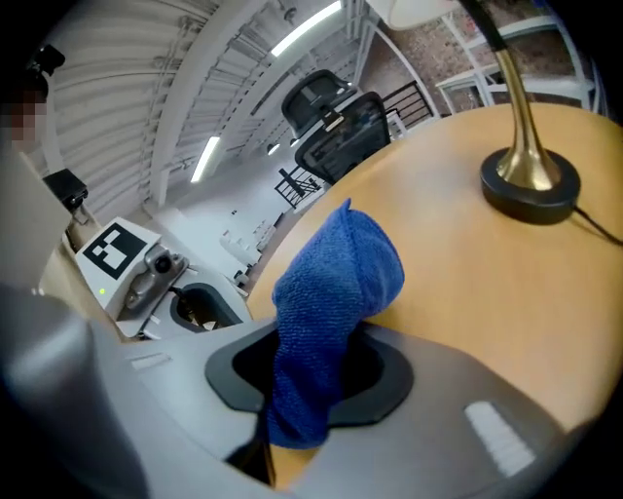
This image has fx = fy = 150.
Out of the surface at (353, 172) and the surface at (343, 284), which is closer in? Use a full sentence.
Of the surface at (353, 172) and the surface at (343, 284), the shallower in depth is the surface at (343, 284).
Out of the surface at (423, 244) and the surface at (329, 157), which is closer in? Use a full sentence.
Of the surface at (423, 244) and the surface at (329, 157), the shallower in depth is the surface at (423, 244).
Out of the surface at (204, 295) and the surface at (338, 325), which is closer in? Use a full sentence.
Of the surface at (204, 295) and the surface at (338, 325), the shallower in depth is the surface at (338, 325).
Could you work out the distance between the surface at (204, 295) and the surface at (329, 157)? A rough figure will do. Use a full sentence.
The distance from the surface at (204, 295) to the surface at (329, 157) is 0.77 meters.
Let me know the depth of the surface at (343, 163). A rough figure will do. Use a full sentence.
The surface at (343, 163) lies at roughly 0.74 meters from the camera.
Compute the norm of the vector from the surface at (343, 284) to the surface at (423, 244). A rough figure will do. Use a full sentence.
The surface at (343, 284) and the surface at (423, 244) sit about 0.14 meters from each other.
